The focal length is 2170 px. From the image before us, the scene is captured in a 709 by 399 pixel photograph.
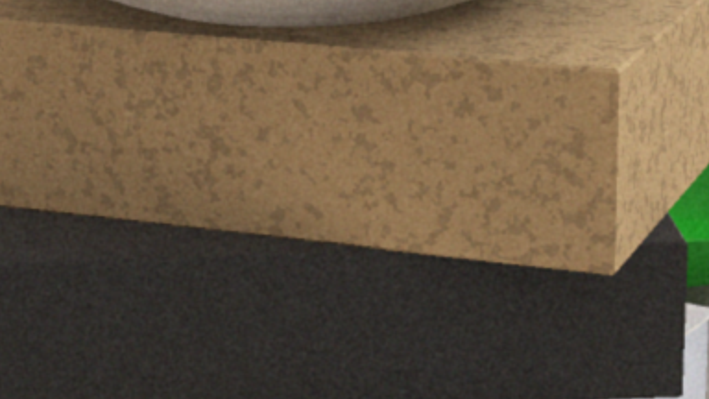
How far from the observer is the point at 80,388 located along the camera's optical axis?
0.514 m

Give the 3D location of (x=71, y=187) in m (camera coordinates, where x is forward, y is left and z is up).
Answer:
(0.536, 0.069, 0.003)

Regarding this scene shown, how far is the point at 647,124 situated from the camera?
50.2 cm

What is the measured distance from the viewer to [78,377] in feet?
1.685

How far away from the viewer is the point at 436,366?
517 mm

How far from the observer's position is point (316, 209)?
0.512m

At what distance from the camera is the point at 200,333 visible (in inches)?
20.15

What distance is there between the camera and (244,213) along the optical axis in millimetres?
520

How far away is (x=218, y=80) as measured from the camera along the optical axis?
0.512 metres

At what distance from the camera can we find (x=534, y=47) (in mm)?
496
